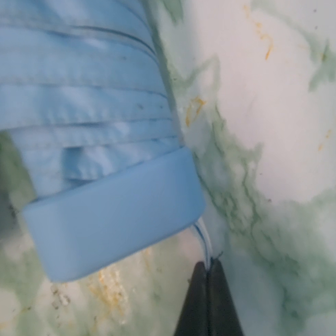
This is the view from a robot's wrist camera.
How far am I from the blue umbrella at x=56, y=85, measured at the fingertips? About 8.3cm from the blue umbrella at x=56, y=85.
